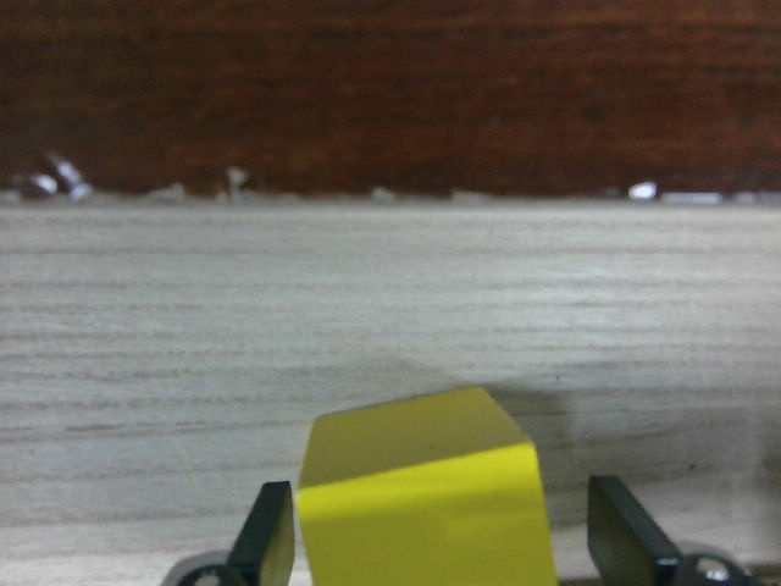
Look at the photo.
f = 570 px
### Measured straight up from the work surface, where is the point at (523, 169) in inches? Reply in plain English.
The point at (523, 169) is 3.4 inches above the work surface.

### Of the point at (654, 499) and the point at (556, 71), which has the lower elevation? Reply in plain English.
Of the point at (654, 499) and the point at (556, 71), the point at (654, 499) is lower.

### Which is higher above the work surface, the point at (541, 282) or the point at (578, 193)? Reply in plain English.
Of the point at (541, 282) and the point at (578, 193), the point at (578, 193) is higher.

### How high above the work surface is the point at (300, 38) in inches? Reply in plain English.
The point at (300, 38) is 3.4 inches above the work surface.

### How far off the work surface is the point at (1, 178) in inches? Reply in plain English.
Measured up from the work surface, the point at (1, 178) is at 3.5 inches.

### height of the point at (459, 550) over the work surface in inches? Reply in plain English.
Measured up from the work surface, the point at (459, 550) is at 1.9 inches.

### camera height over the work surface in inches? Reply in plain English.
The camera is 6.3 inches above the work surface.

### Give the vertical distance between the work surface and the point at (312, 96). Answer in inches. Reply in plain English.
The point at (312, 96) is 3.4 inches above the work surface.

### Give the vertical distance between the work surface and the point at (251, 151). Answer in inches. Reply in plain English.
Measured up from the work surface, the point at (251, 151) is at 3.4 inches.

